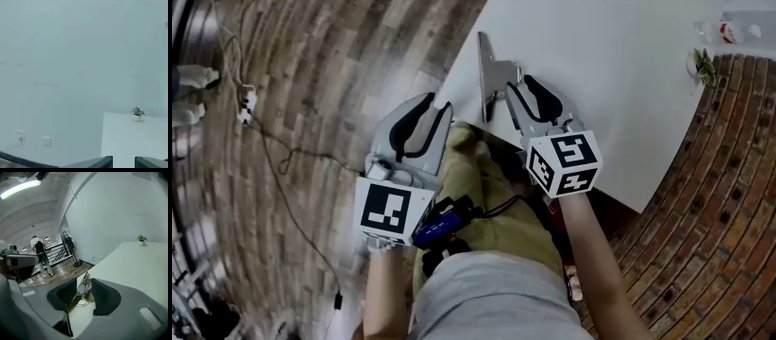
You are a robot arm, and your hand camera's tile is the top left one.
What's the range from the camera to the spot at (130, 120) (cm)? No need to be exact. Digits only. 66
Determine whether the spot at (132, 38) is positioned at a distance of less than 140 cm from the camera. Yes.
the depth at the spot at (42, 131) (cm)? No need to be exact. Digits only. 102
